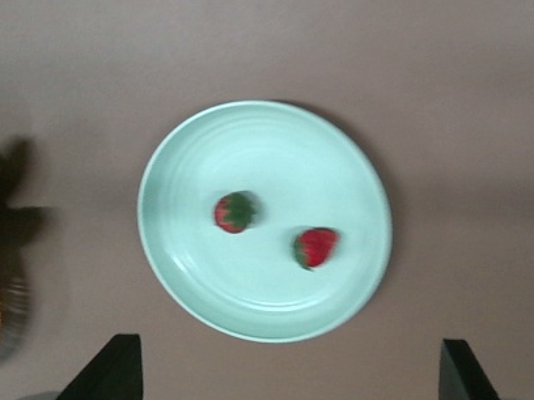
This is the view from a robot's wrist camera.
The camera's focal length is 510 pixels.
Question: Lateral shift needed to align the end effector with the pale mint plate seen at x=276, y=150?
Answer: Left 1.0 in

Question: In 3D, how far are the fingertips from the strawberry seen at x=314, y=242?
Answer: 8.9 in

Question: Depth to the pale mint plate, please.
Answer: 15.5 in

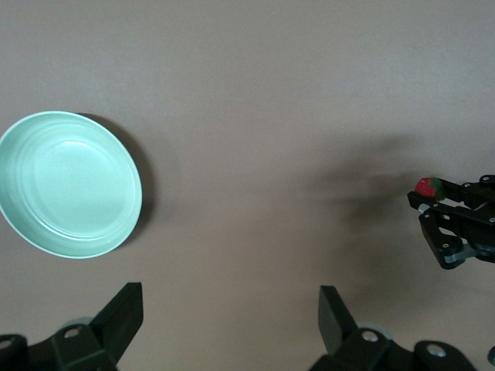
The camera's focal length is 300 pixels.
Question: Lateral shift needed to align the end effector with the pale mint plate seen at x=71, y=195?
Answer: Left 9.3 in

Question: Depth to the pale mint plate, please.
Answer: 16.2 in

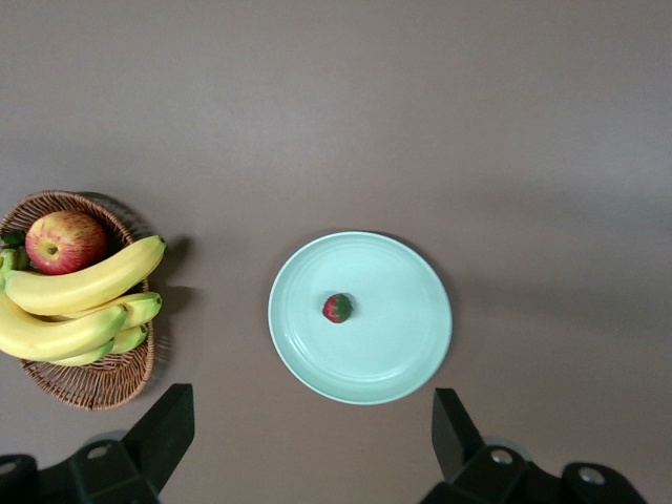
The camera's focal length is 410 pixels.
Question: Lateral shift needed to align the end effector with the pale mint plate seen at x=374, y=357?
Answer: Right 2.0 in

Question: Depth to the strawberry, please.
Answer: 17.0 in

